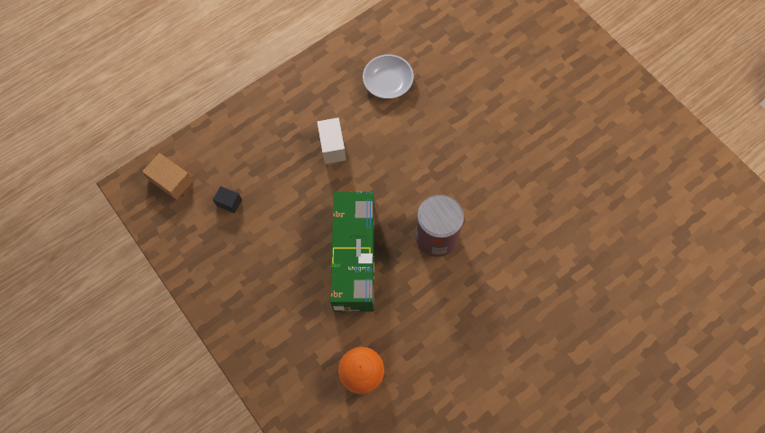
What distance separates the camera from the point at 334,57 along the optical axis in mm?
1357

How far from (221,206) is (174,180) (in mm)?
92

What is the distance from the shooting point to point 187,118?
2.28 meters

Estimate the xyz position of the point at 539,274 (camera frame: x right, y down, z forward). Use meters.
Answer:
(0.268, 0.099, 1.197)

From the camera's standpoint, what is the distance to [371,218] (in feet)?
3.82

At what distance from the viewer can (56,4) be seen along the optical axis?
2447mm

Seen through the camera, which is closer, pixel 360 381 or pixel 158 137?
pixel 360 381

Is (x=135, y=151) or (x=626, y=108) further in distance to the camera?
(x=135, y=151)

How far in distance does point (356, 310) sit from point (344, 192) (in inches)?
7.83

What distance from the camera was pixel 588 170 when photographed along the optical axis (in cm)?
126.3

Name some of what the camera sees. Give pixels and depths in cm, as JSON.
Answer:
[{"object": "can", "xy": [438, 225], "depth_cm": 111.5}, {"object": "bowl", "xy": [388, 76], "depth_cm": 133.5}]

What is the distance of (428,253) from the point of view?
120.0 centimetres

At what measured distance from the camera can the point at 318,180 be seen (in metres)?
1.26

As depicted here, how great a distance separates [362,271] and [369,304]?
0.175ft

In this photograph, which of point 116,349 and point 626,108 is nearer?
point 626,108

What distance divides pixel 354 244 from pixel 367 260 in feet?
0.11

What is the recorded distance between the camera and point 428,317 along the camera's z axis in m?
1.17

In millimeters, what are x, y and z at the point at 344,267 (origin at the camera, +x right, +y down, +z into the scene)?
(-62, 82, 1137)
